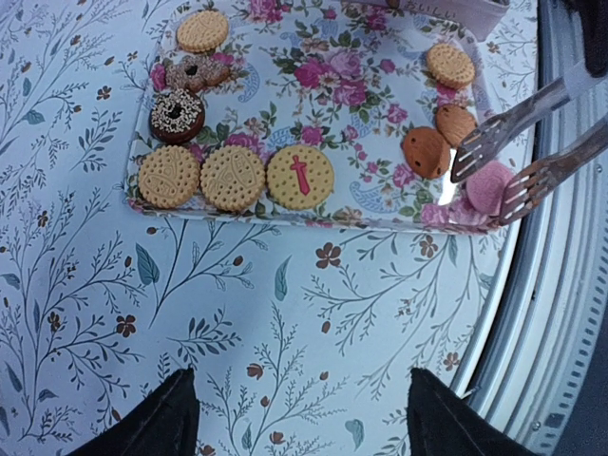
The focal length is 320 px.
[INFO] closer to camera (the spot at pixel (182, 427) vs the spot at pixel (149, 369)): spot at pixel (182, 427)
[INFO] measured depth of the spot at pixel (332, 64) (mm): 252
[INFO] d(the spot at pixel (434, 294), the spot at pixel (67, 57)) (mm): 421
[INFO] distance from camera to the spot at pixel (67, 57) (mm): 253
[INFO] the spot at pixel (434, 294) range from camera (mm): 227
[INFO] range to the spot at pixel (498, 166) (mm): 228
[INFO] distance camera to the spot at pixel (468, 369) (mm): 226
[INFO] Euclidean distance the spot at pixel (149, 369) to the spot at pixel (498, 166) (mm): 316
